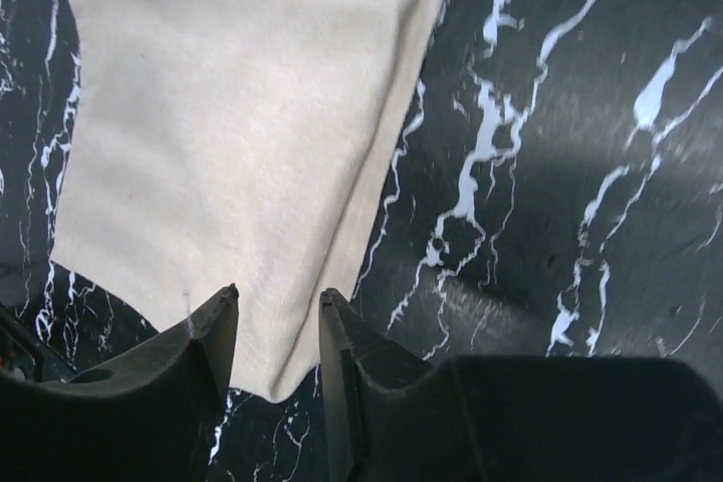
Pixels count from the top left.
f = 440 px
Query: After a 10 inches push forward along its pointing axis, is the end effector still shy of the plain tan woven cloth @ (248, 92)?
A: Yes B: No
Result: B
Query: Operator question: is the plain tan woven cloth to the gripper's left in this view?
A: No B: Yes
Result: B
